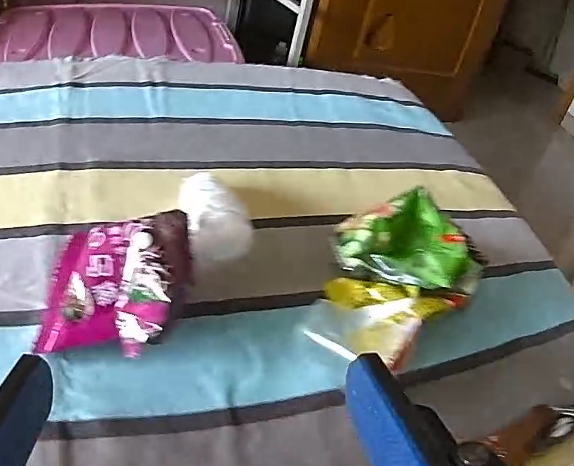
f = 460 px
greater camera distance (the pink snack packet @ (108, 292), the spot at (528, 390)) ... The spot at (528, 390)
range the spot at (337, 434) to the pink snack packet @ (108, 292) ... 10.7 centimeters
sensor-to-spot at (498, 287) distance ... 26.3 centimeters
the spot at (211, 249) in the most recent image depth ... 19.4 centimeters
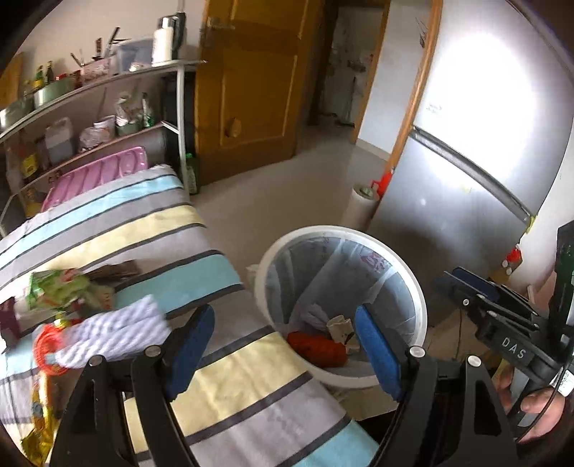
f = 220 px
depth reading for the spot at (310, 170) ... 156.7 centimeters
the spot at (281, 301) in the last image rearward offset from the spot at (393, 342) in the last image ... 30.6 centimeters
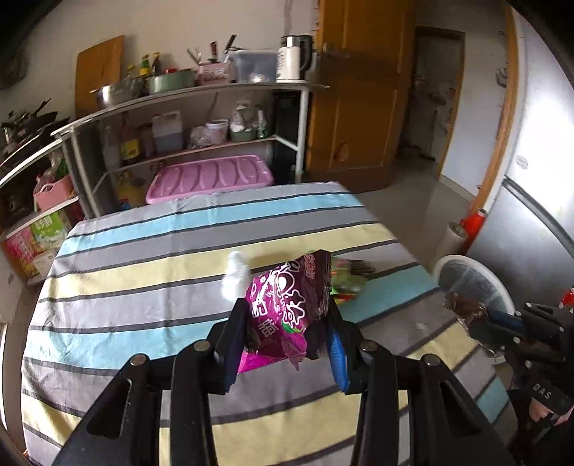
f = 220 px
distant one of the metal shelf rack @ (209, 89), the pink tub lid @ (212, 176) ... The pink tub lid
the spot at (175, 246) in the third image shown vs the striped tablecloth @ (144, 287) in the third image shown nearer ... The striped tablecloth @ (144, 287) in the third image shown
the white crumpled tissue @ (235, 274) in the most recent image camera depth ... 22.1 centimeters
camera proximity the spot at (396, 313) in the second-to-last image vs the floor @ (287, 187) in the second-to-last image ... The spot at (396, 313) in the second-to-last image
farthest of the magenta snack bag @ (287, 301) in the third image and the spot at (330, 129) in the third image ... The spot at (330, 129) in the third image
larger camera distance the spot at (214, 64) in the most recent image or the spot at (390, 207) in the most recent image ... The spot at (390, 207) in the most recent image
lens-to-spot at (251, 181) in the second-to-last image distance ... 132.1 centimeters
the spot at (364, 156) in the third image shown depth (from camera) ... 133.1 centimeters
